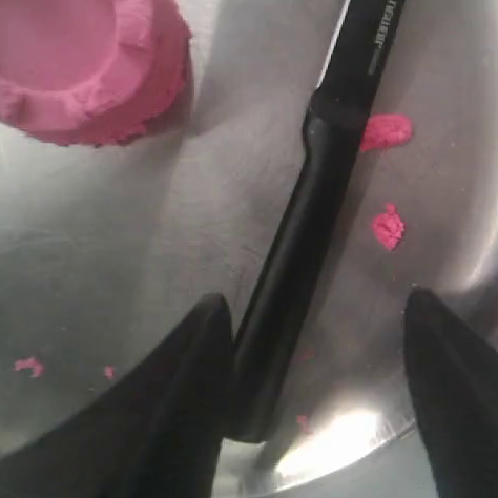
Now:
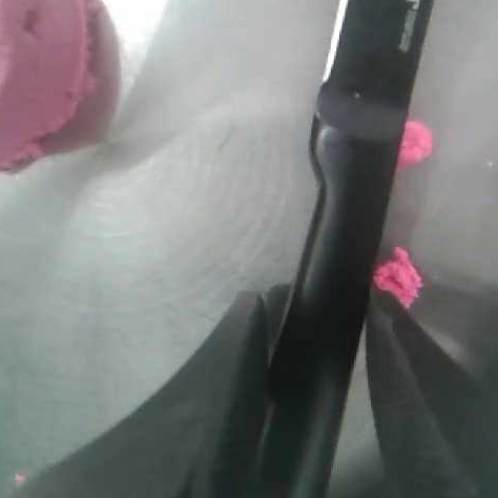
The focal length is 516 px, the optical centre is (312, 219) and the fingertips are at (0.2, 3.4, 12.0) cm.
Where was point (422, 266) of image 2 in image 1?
[405, 216]
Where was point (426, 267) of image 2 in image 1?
[408, 217]
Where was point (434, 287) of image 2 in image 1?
[413, 231]
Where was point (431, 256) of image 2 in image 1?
[411, 209]
